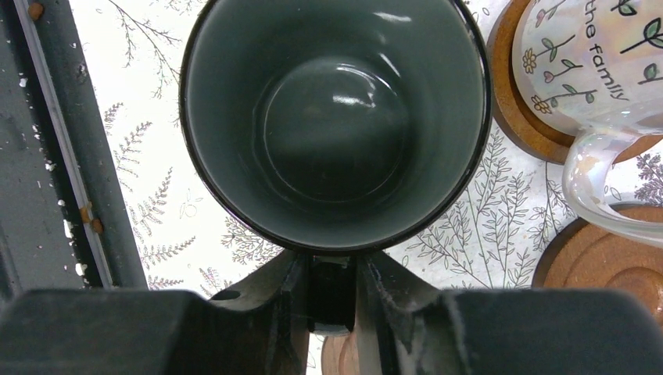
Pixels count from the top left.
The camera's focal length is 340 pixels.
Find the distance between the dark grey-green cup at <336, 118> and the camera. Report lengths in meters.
0.144 m
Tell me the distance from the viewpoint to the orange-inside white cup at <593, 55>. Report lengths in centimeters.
11.9 cm
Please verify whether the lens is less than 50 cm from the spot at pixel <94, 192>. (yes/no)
yes
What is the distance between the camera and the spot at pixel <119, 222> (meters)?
0.203 m
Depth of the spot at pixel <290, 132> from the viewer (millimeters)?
144 mm
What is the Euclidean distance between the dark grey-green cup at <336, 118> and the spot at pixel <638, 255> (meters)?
0.186 m
